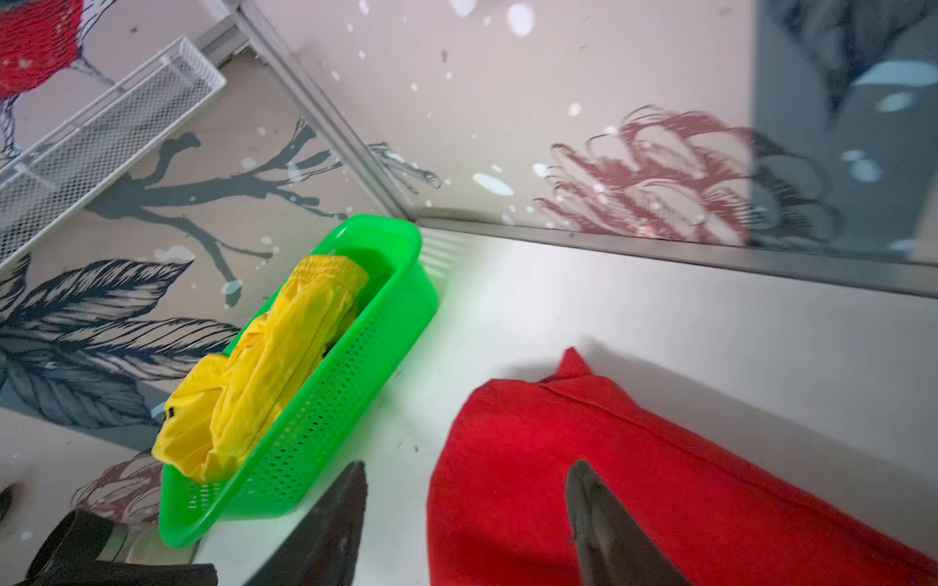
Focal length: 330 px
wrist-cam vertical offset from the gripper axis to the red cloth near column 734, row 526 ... 3.2 inches down
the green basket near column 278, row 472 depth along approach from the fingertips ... 6.2 inches
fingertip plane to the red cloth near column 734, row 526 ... 1.2 inches
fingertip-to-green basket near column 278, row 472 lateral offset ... 7.4 inches left
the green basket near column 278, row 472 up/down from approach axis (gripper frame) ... 8.5 inches down
